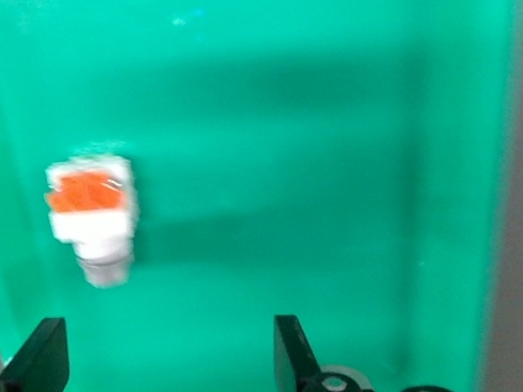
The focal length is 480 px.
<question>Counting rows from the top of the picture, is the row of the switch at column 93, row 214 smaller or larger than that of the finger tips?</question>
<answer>smaller</answer>
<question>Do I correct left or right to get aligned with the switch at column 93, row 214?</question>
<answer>left</answer>
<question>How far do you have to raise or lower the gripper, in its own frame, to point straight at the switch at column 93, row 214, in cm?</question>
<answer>up: 3.8 cm</answer>
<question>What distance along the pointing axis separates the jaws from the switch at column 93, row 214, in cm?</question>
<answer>approx. 7.0 cm</answer>
